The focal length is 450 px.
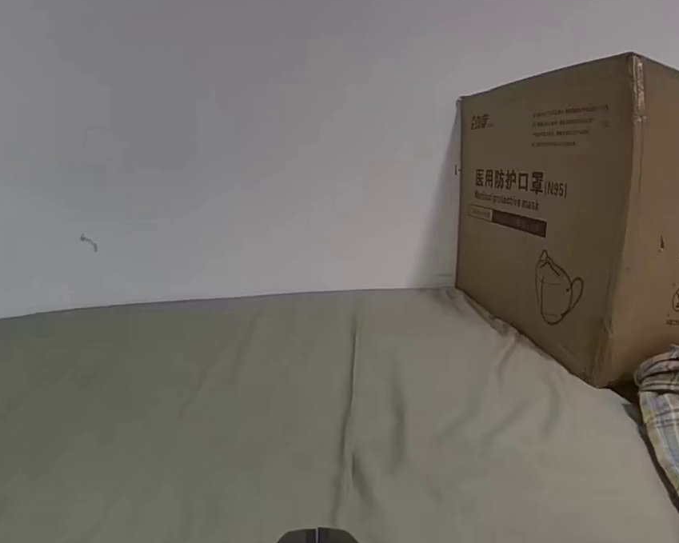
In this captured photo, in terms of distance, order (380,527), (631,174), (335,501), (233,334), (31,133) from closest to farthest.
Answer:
1. (380,527)
2. (335,501)
3. (631,174)
4. (233,334)
5. (31,133)

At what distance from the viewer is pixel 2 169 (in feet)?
3.03

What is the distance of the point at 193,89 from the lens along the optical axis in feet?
3.21

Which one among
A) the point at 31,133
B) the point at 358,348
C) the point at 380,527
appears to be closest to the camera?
the point at 380,527

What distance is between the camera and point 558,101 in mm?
705

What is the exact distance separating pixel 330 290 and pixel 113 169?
23.91 inches

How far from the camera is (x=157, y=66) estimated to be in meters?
0.95

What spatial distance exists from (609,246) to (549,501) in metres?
0.40

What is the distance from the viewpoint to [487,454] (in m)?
0.45

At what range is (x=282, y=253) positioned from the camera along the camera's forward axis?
1.09 meters

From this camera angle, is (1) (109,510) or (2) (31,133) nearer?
(1) (109,510)

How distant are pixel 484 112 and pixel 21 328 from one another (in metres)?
1.18

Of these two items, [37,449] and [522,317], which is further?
[522,317]

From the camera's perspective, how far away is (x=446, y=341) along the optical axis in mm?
776

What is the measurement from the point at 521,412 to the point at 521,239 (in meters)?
0.42

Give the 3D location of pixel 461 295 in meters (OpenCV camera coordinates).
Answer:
(0.297, 0.054, 1.088)

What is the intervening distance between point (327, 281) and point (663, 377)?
2.575 feet

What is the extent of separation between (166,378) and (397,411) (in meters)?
0.34

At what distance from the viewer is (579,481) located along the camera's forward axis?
39.5 cm

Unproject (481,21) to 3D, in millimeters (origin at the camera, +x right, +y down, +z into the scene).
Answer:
(359, -647, 1034)

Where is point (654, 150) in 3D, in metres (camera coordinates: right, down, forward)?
(0.446, -0.189, 0.544)

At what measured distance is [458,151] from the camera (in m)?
1.11

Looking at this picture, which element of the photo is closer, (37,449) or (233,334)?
(37,449)
